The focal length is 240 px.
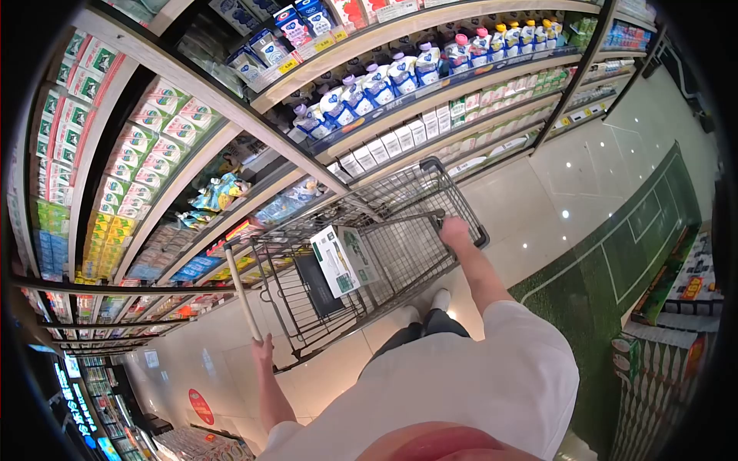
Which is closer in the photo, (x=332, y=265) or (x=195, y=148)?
(x=195, y=148)

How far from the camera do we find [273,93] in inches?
15.31

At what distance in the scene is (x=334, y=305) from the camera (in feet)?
3.02

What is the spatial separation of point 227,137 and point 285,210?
530 mm

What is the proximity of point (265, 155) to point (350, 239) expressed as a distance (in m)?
0.50

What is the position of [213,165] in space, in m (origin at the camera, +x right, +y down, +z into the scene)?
(-0.489, -0.213, 0.614)

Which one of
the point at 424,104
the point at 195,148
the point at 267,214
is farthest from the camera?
the point at 267,214

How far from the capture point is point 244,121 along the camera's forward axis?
36.6 centimetres

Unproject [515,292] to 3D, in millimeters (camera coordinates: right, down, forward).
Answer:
(916, 373, 1239)

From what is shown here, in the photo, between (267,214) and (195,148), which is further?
(267,214)

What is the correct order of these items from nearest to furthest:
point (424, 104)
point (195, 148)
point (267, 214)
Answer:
1. point (195, 148)
2. point (424, 104)
3. point (267, 214)

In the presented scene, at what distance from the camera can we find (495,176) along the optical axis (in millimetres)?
1388

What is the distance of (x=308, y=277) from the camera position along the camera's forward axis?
2.927 feet

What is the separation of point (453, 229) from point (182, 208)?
939 mm

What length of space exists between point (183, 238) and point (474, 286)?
99.2 cm

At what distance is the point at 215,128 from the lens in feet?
1.39

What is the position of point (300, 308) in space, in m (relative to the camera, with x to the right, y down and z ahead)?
(-0.240, 0.269, 0.792)

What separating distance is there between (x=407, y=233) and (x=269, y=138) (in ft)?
2.48

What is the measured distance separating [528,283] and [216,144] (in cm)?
165.0

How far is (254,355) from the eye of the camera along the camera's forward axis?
0.60 meters

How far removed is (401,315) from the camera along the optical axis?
4.302 ft

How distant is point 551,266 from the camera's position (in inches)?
46.69
